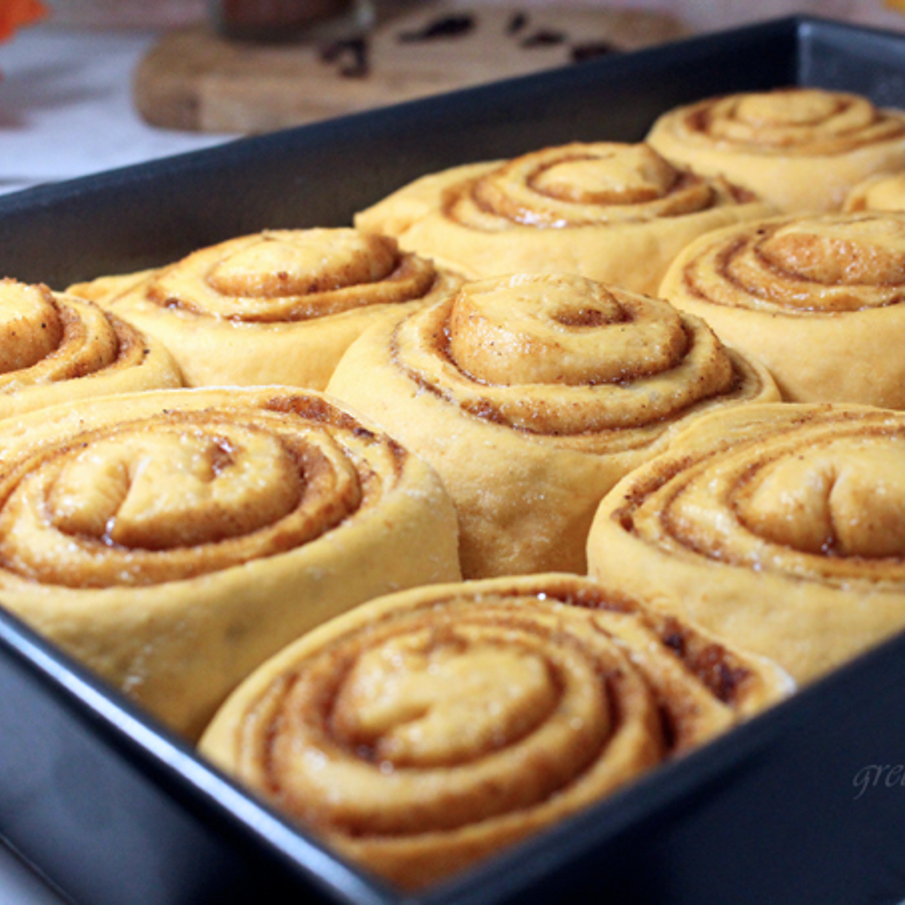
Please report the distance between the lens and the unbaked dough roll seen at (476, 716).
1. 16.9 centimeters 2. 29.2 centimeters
2
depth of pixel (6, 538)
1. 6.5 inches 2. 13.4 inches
2
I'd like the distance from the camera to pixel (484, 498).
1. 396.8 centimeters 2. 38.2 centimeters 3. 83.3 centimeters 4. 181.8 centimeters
2
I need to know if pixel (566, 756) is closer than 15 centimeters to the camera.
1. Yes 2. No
2
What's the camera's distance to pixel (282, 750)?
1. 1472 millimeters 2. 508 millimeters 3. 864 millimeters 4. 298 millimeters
4
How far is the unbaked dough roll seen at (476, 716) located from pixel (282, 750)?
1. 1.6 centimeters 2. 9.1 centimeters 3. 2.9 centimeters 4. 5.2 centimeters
3
